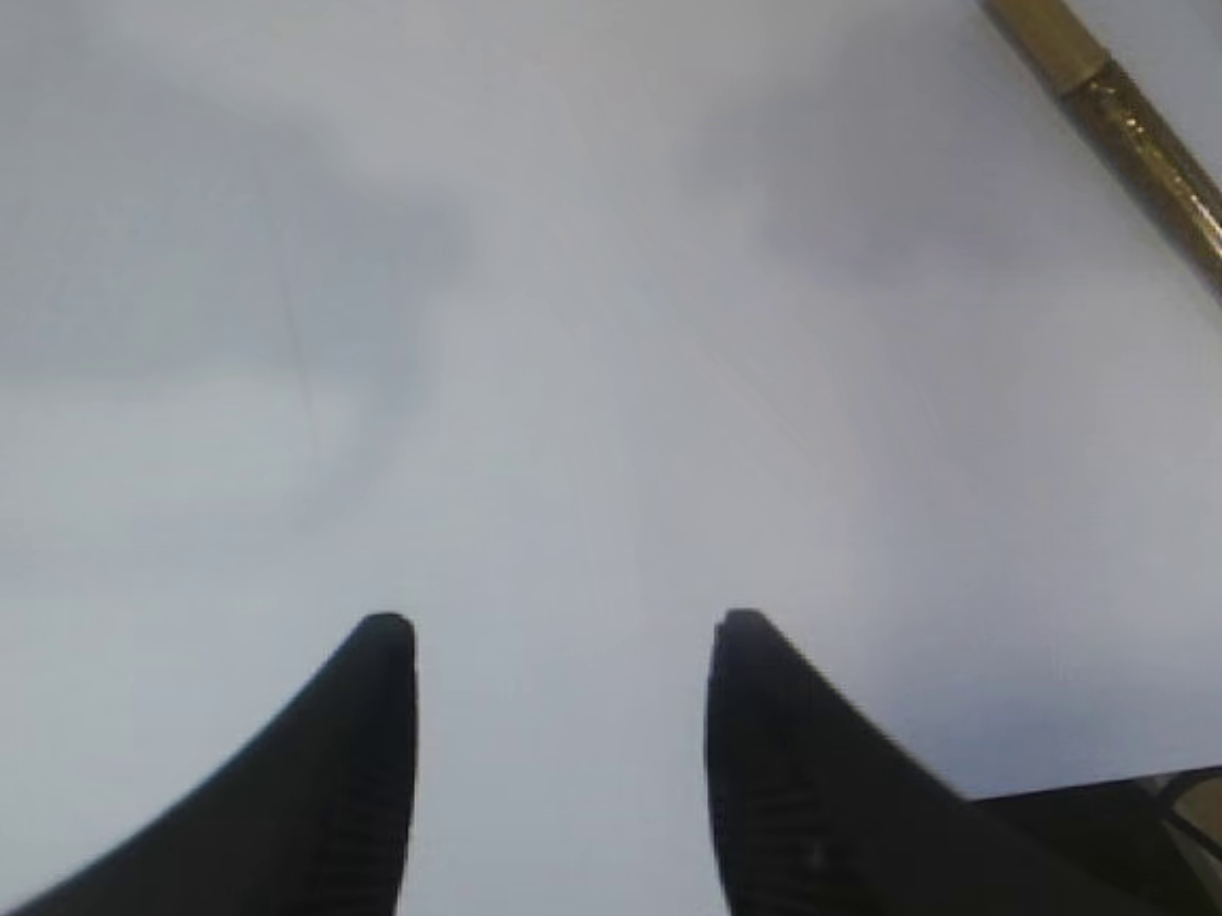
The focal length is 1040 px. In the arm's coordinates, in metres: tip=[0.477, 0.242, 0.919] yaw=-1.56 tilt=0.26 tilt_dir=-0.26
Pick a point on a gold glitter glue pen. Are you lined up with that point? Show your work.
Gold glitter glue pen: at (1101, 98)
Spot straight below the gripper: (513, 470)
Gap right in the picture ≈ 0.137 m
Gap up in the picture ≈ 0.091 m
Picture right, in the arm's axes = (cos(yaw), sin(yaw)) = (cos(-1.56), sin(-1.56)) = (0.011, -1.000)
Picture up, in the arm's axes = (-sin(yaw), cos(yaw)) = (1.000, 0.011)
Move = gap right × picture right + gap up × picture up = 0.137 × (0.011, -1.000) + 0.091 × (1.000, 0.011) = (0.093, -0.136) m
Target = tip + move = (0.477, 0.242) + (0.093, -0.136) = (0.570, 0.106) m
Length of the move = √(0.093² + (-0.136)²) = 0.165 m
Lined up (within 0.02 m)? 0.165 ≥ 0.02, so no
